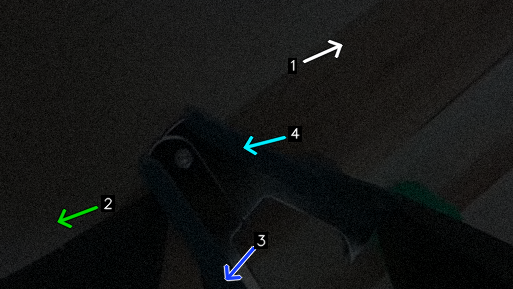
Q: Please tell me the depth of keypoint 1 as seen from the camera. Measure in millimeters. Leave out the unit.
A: 110
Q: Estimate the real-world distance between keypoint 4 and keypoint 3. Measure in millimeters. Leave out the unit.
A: 30
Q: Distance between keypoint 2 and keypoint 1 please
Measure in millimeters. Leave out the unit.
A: 78
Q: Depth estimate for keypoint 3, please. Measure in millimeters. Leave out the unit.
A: 100
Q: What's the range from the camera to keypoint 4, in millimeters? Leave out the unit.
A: 98
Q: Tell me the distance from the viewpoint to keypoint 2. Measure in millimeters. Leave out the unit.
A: 95
